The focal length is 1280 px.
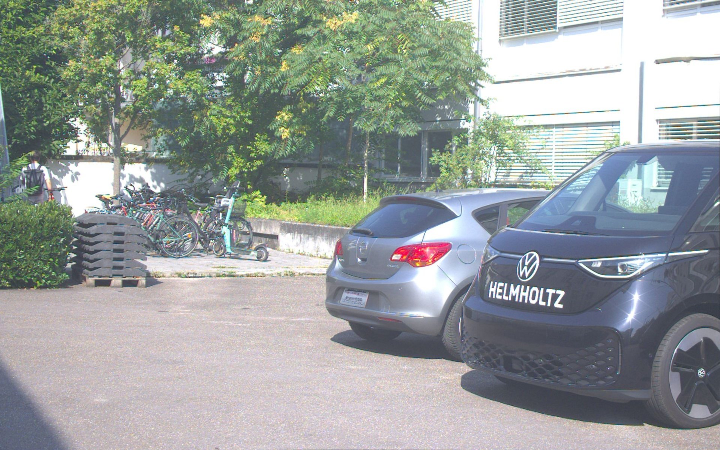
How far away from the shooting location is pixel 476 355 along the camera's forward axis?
893 centimetres

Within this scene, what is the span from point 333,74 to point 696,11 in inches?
262

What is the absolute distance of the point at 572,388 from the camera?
832cm

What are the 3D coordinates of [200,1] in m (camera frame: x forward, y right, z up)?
(25.86, -3.16, 4.37)

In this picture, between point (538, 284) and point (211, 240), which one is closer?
point (538, 284)

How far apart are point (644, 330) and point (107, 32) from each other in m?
18.4

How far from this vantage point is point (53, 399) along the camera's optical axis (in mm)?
8323

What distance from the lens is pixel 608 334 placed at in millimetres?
7967

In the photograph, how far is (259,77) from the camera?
85.1ft

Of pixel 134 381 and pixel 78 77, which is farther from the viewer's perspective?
pixel 78 77

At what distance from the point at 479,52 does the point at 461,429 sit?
20390 millimetres

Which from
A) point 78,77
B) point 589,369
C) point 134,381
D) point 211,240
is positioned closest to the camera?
point 589,369

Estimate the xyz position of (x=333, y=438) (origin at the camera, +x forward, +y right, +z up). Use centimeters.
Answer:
(759, -14, -128)

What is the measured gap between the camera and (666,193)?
864 cm

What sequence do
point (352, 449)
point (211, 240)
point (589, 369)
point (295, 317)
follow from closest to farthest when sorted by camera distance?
1. point (352, 449)
2. point (589, 369)
3. point (295, 317)
4. point (211, 240)

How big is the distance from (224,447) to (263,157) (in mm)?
20949

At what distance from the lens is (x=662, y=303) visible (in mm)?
7890

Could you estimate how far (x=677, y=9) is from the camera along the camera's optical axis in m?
23.1

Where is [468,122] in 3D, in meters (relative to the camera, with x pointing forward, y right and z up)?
(29.14, 2.52, 2.21)

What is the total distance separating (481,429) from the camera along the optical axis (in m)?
8.07

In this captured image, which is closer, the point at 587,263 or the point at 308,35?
the point at 587,263

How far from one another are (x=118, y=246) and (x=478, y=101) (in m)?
13.2

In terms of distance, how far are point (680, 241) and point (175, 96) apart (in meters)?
18.6
